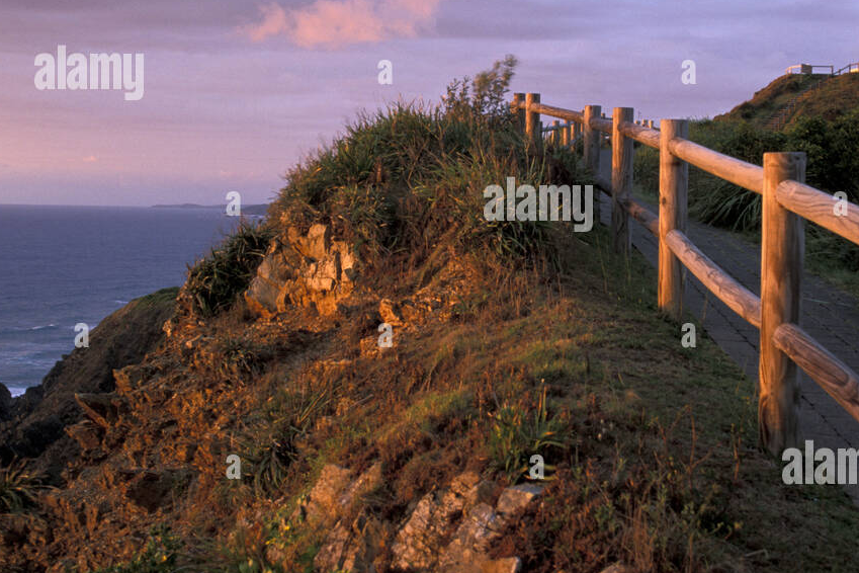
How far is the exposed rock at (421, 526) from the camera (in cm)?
415.2
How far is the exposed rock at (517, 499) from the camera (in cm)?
404.7
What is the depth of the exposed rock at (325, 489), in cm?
502.7
